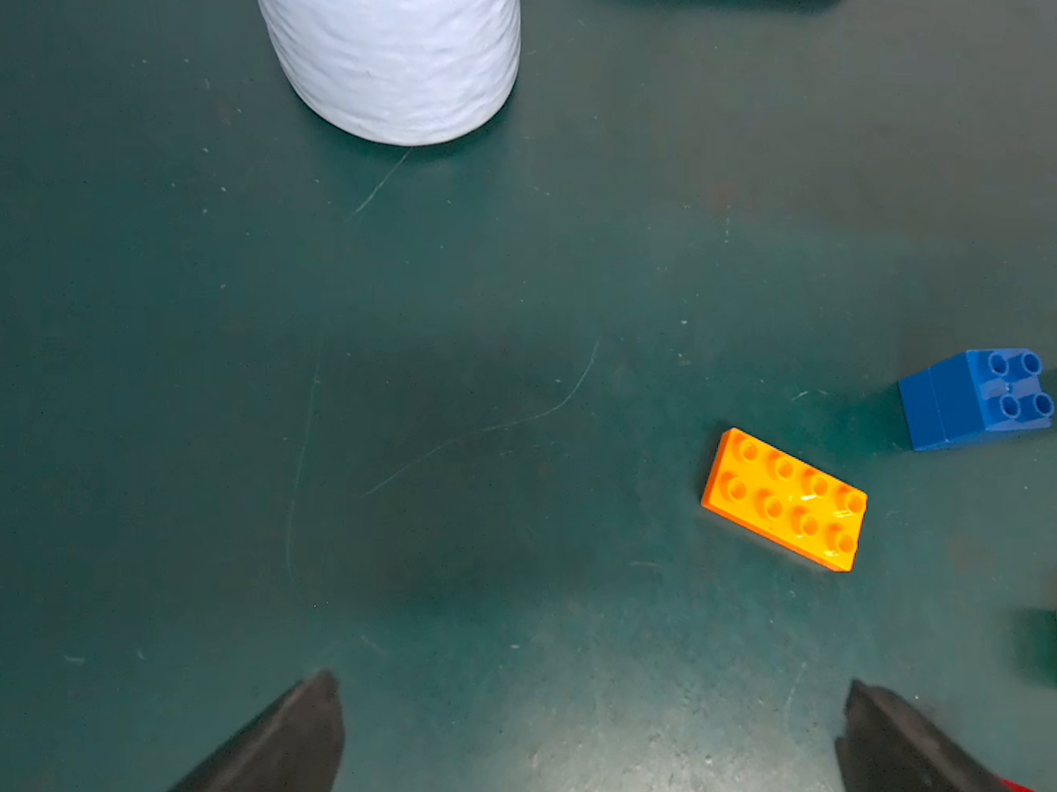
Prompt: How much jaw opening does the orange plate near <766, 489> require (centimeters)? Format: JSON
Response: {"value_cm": 3.3}

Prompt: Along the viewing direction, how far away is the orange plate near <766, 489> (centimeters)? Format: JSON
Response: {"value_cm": 21.2}

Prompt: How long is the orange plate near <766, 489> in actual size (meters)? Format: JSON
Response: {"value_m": 0.065}

